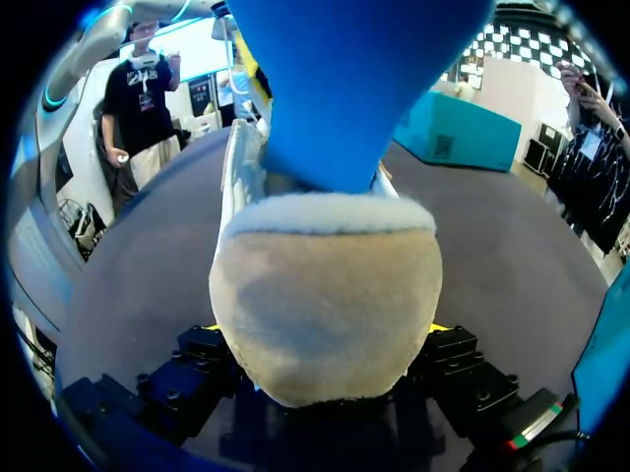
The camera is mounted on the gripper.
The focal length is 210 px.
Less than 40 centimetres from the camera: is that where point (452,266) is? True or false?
True

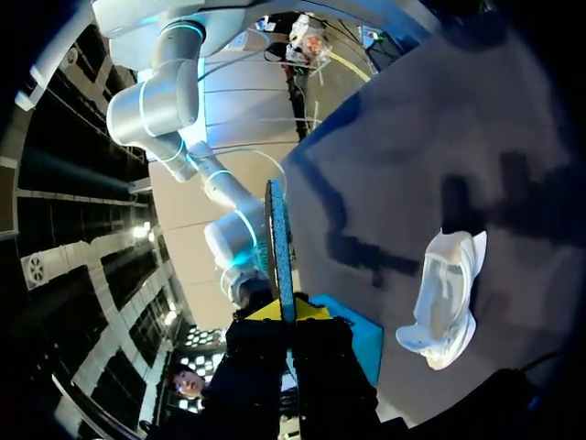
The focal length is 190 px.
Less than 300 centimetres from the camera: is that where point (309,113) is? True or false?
True

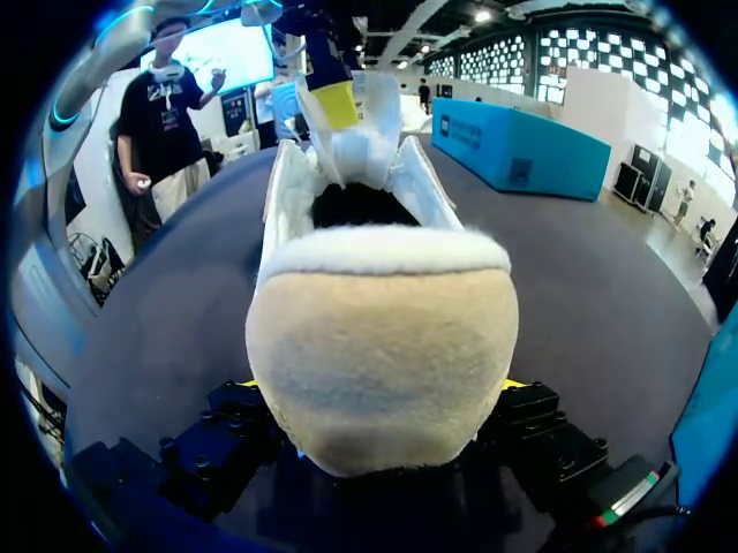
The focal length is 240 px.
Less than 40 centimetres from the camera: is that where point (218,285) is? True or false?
True

